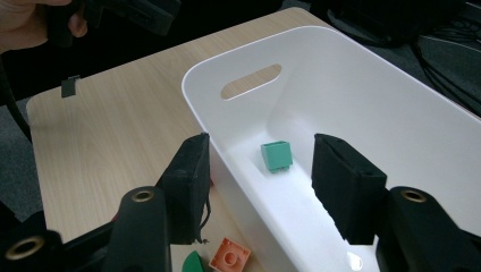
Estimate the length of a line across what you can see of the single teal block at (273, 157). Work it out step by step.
Actual span ≈ 3.5 cm
Edge pixels: (263, 159), (291, 154)
Span in the image = √((291 − 263)² + (159 − 154)²) = 28 px
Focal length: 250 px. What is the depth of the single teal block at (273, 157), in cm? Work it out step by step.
Depth = focal length × actual span ÷ span in the image = 250 × 3.5 ÷ 28 = 31.2 cm
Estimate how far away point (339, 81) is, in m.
0.282
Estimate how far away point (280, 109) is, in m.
0.351
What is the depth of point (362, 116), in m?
0.278
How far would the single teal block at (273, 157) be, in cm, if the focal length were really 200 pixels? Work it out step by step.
Depth = focal length × actual span ÷ span in the image = 200 × 3.5 ÷ 28 = 25.0 cm
